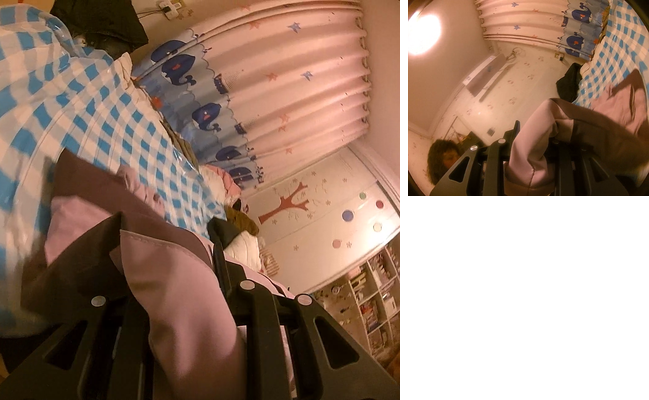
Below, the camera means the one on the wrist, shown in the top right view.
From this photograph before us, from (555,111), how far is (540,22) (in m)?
1.311

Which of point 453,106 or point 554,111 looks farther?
point 453,106

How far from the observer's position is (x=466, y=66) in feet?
4.770

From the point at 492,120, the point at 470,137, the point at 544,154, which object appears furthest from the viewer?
the point at 492,120

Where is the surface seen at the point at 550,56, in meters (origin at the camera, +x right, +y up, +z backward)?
(0.363, 0.728, -1.425)

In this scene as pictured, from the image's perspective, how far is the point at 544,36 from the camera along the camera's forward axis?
1036 mm

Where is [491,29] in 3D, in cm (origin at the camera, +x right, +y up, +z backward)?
(-73.1, 138.2, -132.2)

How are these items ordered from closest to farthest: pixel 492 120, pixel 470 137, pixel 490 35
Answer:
pixel 470 137 → pixel 492 120 → pixel 490 35

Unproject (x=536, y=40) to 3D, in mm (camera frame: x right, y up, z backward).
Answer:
(112, 860, -1126)

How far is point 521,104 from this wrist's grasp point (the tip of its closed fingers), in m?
1.157

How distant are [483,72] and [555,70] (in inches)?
49.65

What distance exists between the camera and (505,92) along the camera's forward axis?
140.3 centimetres

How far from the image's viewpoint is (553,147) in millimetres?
78

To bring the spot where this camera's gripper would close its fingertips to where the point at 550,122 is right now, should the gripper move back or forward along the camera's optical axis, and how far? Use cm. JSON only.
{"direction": "back", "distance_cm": 5.4}

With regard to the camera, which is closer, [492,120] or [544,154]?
[544,154]

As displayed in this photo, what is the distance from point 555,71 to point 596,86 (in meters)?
0.999

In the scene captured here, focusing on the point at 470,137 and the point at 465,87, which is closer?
the point at 470,137

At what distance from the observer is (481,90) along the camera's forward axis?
1415mm

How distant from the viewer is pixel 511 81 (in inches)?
59.28

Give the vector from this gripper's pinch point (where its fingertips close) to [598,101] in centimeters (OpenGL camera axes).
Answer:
(34.2, 3.1, -23.0)

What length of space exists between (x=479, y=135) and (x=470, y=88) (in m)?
0.704

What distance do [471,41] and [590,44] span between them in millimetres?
2019

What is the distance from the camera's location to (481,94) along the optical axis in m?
1.395

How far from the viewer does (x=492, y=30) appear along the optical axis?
133.0 centimetres

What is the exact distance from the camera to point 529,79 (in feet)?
4.970

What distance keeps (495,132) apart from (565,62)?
1465mm

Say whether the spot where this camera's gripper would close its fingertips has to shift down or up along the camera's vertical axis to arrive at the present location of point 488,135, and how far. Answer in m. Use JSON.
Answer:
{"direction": "down", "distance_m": 0.423}
